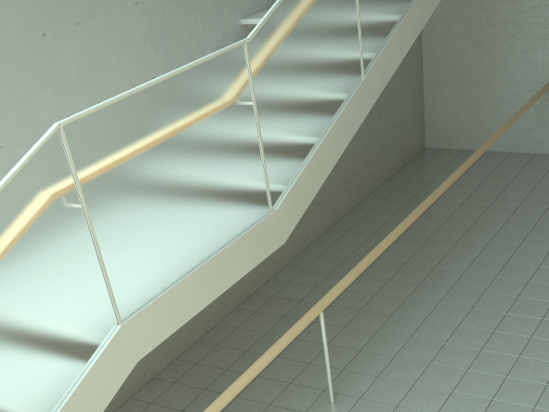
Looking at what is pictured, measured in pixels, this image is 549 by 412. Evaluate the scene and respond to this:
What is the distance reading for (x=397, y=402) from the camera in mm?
5931

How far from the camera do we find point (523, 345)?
21.1ft

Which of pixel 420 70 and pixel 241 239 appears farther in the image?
pixel 420 70

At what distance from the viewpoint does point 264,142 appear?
17.2 feet

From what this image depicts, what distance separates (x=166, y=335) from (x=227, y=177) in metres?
1.02

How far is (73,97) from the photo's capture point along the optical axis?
6009mm

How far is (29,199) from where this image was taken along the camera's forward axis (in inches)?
145

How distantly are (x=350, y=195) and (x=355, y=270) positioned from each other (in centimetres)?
350

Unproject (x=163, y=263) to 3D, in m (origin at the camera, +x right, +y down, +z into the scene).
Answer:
(-0.61, 0.31, 4.46)

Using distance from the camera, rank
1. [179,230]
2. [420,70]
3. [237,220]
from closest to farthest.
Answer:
[179,230]
[237,220]
[420,70]

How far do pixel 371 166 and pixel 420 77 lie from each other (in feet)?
5.45

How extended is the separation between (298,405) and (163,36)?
3000 millimetres

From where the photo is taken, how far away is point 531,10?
10118 millimetres

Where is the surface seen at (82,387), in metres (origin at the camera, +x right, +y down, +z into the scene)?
(-0.97, 0.88, 3.93)

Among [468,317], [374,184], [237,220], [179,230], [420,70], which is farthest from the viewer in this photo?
[420,70]

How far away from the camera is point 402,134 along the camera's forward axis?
1075cm

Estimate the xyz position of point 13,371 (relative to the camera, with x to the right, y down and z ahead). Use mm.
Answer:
(-1189, 734, 3599)

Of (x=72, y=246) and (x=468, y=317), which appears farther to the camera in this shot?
(x=468, y=317)

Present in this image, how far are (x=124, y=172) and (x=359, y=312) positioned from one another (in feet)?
12.1

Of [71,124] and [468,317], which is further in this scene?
[468,317]

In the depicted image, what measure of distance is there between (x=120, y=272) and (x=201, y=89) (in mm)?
1127

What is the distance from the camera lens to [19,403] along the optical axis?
11.9 ft

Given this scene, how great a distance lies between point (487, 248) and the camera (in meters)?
8.23
